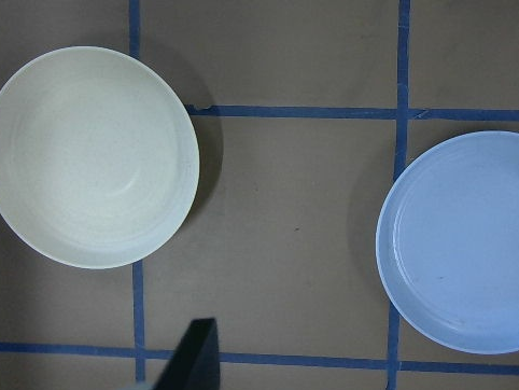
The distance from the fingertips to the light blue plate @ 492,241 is 33.0 centimetres.
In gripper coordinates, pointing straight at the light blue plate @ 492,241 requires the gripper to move down.
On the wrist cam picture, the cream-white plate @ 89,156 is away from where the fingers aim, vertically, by 1.4 centimetres up.
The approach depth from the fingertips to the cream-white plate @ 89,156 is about 31.2 centimetres.
